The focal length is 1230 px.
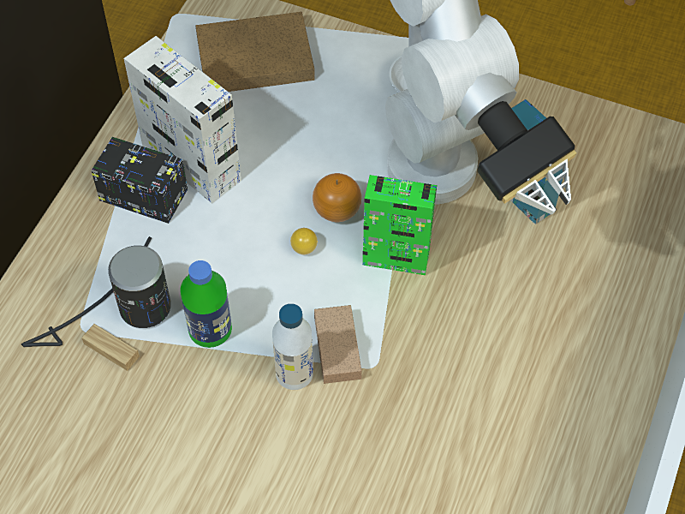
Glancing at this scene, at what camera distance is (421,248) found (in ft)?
5.720

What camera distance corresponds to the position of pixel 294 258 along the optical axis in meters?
1.816

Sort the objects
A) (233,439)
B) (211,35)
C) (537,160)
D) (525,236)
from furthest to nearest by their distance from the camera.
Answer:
1. (211,35)
2. (525,236)
3. (233,439)
4. (537,160)

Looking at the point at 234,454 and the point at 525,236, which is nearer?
the point at 234,454

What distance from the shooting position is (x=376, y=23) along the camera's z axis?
3.099 meters

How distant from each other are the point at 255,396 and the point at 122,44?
5.255 ft

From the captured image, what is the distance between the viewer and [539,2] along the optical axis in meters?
3.141

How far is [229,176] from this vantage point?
6.100ft

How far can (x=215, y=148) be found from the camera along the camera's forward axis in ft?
5.834

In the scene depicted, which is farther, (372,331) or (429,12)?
(372,331)

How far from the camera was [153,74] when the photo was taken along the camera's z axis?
1.743 m

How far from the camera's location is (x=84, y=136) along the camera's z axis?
2438 millimetres

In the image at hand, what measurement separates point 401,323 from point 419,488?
251 mm

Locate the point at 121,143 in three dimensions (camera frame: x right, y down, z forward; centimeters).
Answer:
(-33.0, -16.9, 183.3)

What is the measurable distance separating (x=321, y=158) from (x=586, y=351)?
50.8cm

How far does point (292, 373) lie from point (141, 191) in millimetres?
369

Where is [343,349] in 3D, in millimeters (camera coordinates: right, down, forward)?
(2, 129, 1703)

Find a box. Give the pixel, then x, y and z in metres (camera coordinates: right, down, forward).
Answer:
(185, 116), at (-0.221, -0.197, 1.731)
